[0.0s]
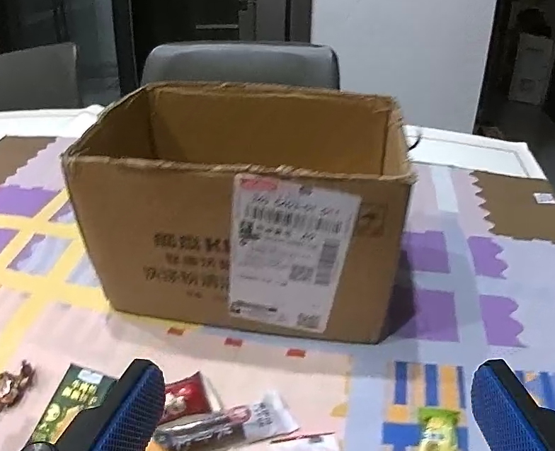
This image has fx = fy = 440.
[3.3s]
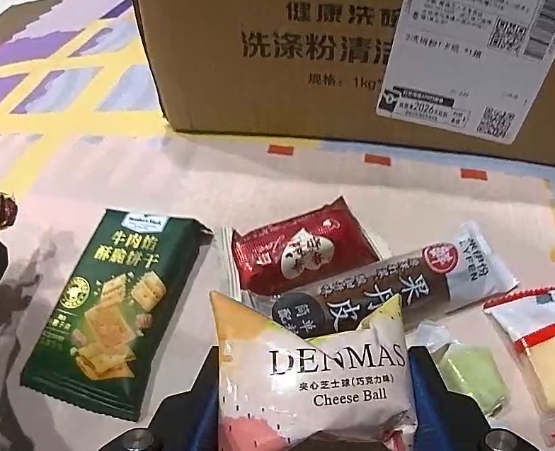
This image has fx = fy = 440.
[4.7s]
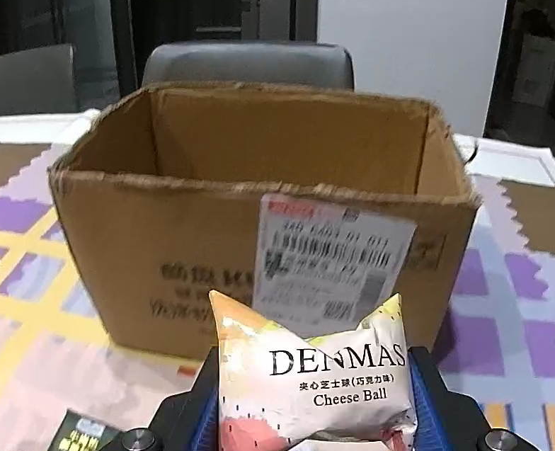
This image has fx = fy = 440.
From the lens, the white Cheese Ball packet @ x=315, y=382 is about 9.1 centimetres away.
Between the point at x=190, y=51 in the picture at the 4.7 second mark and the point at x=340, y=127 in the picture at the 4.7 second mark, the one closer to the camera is the point at x=340, y=127 in the picture at the 4.7 second mark.
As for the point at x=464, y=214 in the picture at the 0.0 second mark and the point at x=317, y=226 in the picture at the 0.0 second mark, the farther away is the point at x=464, y=214 in the picture at the 0.0 second mark.
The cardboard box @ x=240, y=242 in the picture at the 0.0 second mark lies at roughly 28.6 centimetres from the camera.
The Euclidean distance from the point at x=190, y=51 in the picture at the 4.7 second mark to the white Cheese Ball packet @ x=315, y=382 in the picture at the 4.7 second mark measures 73.1 centimetres.
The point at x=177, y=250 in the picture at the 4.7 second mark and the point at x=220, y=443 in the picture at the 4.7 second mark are 15.8 centimetres apart.
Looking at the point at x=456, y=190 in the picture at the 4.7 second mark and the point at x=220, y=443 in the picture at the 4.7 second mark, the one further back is the point at x=456, y=190 in the picture at the 4.7 second mark.
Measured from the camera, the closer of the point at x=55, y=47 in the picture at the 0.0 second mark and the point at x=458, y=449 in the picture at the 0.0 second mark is the point at x=458, y=449 in the picture at the 0.0 second mark.
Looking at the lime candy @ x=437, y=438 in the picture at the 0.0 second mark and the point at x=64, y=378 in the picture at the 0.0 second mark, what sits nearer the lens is the lime candy @ x=437, y=438 in the picture at the 0.0 second mark.
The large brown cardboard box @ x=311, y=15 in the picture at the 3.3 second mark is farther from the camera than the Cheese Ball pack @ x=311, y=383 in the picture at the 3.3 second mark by 8.2 centimetres.
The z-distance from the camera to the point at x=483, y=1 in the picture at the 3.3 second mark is 14.9 centimetres.
